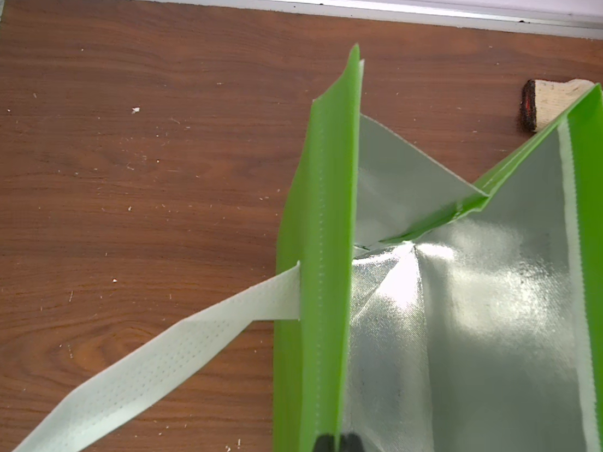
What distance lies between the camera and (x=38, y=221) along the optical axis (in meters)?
0.391

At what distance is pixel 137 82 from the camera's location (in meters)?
0.436

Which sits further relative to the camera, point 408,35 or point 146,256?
point 408,35

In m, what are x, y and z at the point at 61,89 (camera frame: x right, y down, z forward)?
(-0.263, -0.142, 0.432)

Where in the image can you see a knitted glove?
(556, 102)

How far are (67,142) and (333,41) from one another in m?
0.323

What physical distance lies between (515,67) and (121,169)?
49.1 centimetres

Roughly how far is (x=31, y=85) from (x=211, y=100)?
0.194 metres

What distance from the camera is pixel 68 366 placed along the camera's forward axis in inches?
13.97

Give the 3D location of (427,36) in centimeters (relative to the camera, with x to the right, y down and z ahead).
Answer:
(16.6, -22.9, 46.8)

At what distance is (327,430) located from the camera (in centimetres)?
9.1

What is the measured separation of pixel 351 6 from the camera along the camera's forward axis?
0.466 meters

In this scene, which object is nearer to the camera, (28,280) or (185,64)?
(28,280)

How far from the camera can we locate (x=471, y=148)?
42.7 cm

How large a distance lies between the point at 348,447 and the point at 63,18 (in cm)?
54.4

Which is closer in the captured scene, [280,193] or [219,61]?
[280,193]

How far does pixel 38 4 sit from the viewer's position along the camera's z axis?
461 millimetres

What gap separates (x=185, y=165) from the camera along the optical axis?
1.343 ft
